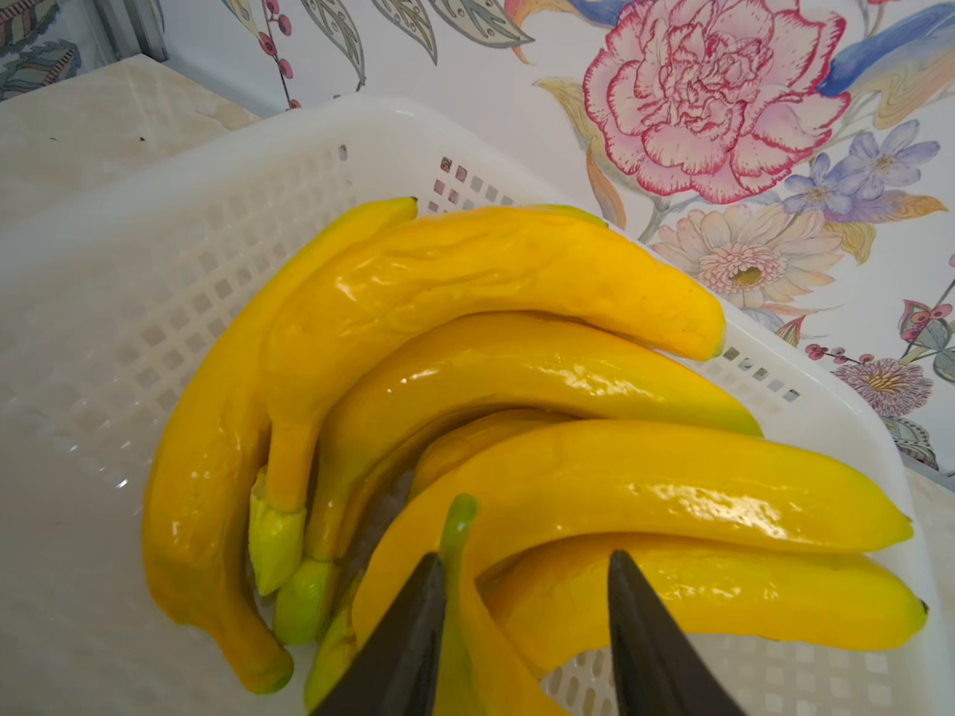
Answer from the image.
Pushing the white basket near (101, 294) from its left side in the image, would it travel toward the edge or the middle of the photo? The middle.
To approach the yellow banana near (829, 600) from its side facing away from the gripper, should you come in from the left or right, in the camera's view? Right.
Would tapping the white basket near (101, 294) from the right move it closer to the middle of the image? No.
